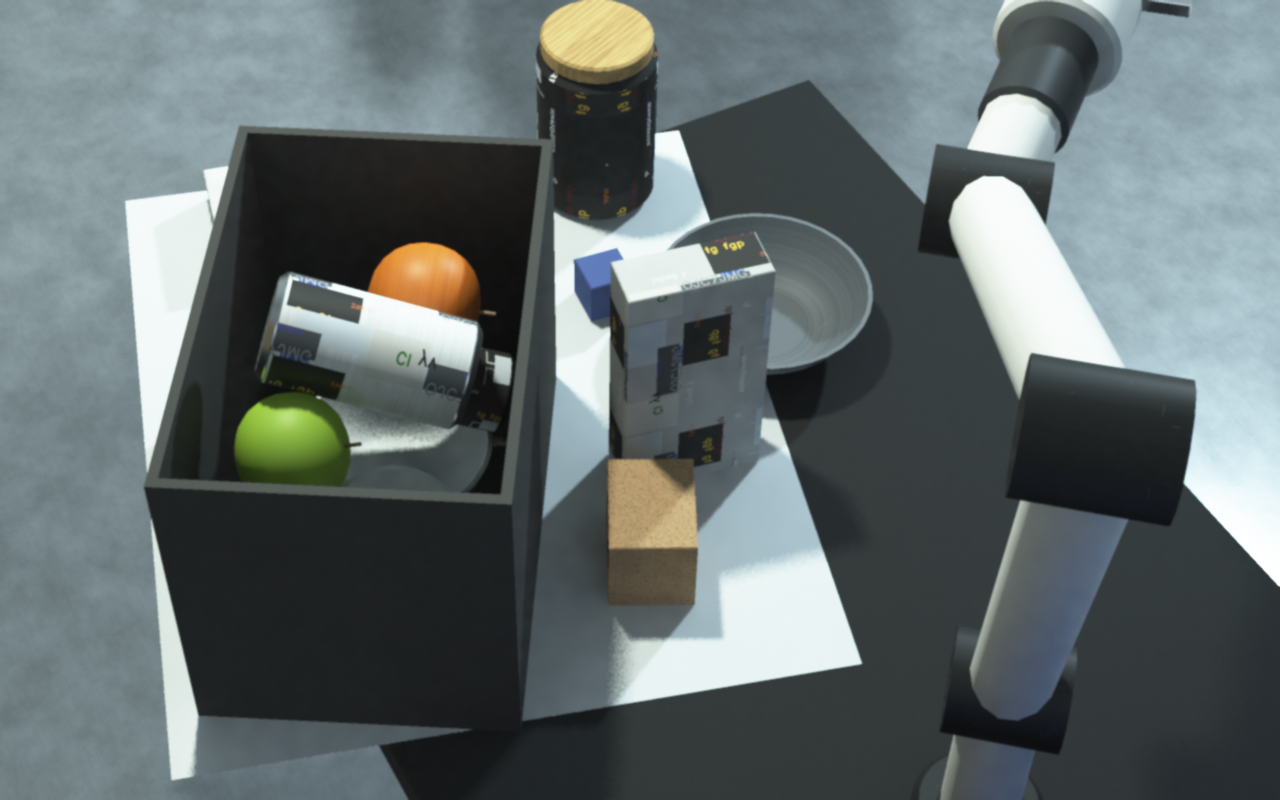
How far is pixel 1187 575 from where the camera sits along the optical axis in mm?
1416

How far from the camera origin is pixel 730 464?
1.468 m

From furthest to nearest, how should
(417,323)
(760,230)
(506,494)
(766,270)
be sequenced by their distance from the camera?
(760,230)
(766,270)
(417,323)
(506,494)

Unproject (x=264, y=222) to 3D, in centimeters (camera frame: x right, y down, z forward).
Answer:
(-24.8, -11.7, 142.0)

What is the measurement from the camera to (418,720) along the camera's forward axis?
1.321m

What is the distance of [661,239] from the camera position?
5.323 feet

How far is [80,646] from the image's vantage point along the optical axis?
2212 millimetres

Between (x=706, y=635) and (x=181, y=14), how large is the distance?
1808 mm

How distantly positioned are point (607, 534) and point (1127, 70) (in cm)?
169.9

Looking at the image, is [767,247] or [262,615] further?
[767,247]

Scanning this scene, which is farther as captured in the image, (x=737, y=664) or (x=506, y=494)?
(x=737, y=664)

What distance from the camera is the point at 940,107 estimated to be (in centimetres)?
281.4

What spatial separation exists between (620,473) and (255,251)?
0.280 metres

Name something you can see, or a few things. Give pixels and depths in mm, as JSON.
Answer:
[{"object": "cube", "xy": [595, 282], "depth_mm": 1542}]

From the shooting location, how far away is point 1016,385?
923 millimetres

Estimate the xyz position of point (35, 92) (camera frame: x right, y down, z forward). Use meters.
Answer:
(-0.787, -0.401, 2.801)

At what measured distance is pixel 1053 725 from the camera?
114.1 cm

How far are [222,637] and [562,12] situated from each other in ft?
1.814
